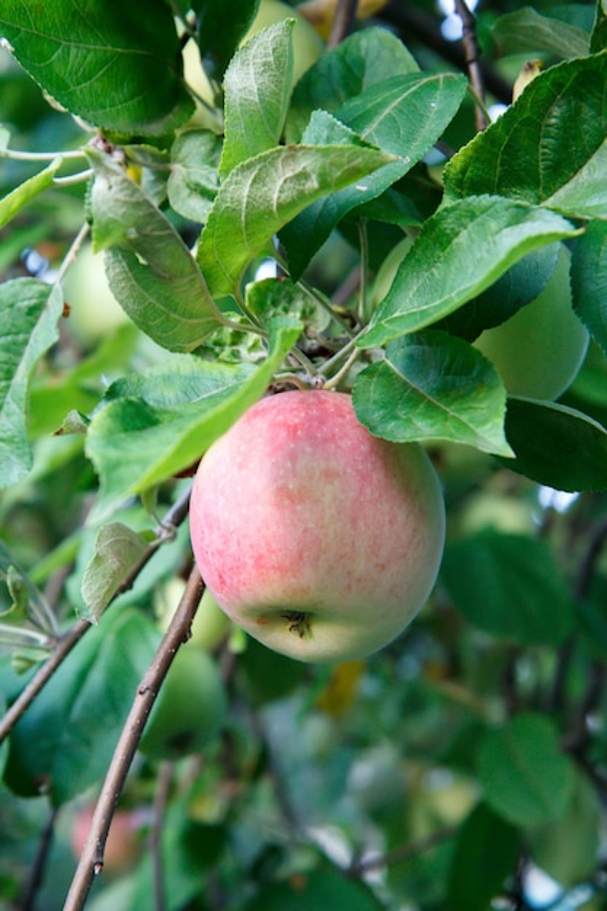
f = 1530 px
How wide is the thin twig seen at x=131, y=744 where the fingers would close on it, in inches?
My estimate is 0.2 inches.
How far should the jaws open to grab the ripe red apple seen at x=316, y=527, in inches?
It measures about 2.9 inches.
